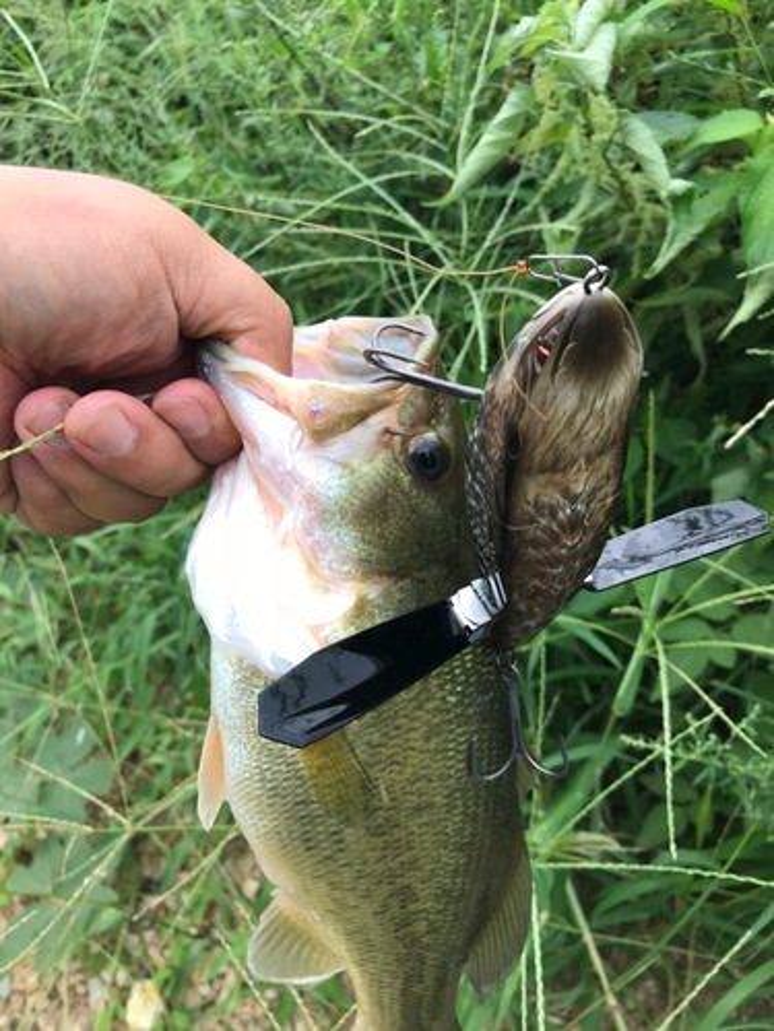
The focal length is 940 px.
Q: how far apart the brown lure body at (552, 452) and the surface at (407, 510)
Roughly is fine. Reply in plain English.
A: Straight-line distance, the brown lure body at (552, 452) to the surface at (407, 510): 106 millimeters.
Q: how far apart the surface at (221, 590) and the surface at (384, 444)
Roughly is fine. Reply in plain English.
A: Straight-line distance, the surface at (221, 590) to the surface at (384, 444): 80 millimeters.
Q: Please tell me the depth of the brown lure body at (552, 452) as seen from the camera. Roughly is fine. Answer in a sentence.
A: Looking through the camera, the brown lure body at (552, 452) is about 229 millimeters away.
Q: I need to know if the surface at (407, 510) is closer than 100 millimeters to the camera. (yes/no)
A: No
Q: What depth would a depth sensor at the camera report for the surface at (384, 444)? Roughly is fine. Answer in a sentence.
A: The depth of the surface at (384, 444) is 324 millimeters.
Q: So is the surface at (221, 590) further from the camera than 200 millimeters, would you say? (yes/no)
A: Yes
Q: Tell me how far into the scene the surface at (329, 398) sits, measured from the camera. Roughly is fine. Answer in a sentence.
A: The surface at (329, 398) is at a depth of 317 millimeters.
